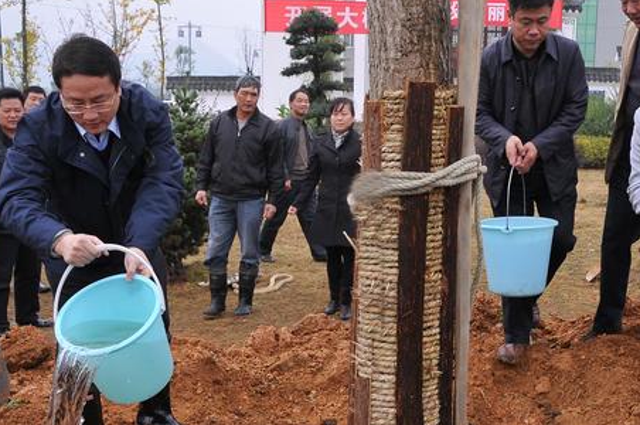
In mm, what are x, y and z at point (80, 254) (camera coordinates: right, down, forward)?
(-775, 135, 2653)

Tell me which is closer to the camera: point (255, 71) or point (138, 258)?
point (138, 258)

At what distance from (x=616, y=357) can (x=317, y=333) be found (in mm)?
1812

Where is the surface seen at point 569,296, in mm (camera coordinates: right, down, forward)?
(1942, 655, 6152)

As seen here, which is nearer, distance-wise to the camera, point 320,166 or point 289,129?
point 320,166

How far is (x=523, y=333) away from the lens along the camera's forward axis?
390 centimetres

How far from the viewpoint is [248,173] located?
20.1 feet

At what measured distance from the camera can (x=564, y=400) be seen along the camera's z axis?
3582 mm

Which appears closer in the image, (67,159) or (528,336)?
(67,159)

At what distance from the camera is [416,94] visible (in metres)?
2.15

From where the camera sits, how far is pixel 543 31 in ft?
12.3

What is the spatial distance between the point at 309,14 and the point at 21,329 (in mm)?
12322

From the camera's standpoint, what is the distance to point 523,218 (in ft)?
11.8

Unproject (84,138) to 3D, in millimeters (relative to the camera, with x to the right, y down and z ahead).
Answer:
(-855, -271, 2974)

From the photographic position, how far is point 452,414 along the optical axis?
2.39 metres

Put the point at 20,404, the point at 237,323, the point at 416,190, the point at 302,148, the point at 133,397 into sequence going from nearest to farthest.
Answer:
the point at 416,190
the point at 133,397
the point at 20,404
the point at 237,323
the point at 302,148

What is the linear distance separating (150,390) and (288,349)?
2093 mm

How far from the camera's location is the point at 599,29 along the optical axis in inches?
1707

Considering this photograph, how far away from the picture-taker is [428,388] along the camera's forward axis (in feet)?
7.56

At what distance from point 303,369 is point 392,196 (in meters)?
2.32

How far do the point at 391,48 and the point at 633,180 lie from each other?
1.36m

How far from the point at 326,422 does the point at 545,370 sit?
43.0 inches

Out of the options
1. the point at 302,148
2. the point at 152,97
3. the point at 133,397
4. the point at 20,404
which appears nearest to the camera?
the point at 133,397
